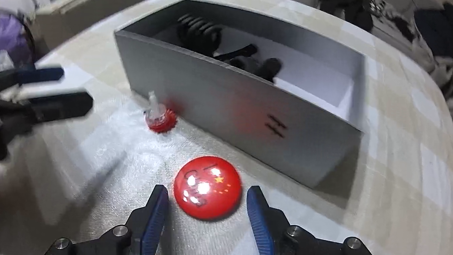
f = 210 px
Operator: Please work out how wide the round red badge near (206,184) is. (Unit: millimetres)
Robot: 42 mm wide.
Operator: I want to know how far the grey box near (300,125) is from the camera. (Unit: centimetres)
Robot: It's about 9.7 cm away.
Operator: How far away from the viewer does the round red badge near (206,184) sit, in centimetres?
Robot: I'd estimate 12.3 cm.
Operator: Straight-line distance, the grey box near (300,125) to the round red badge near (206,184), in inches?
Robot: Looks like 2.5 in.
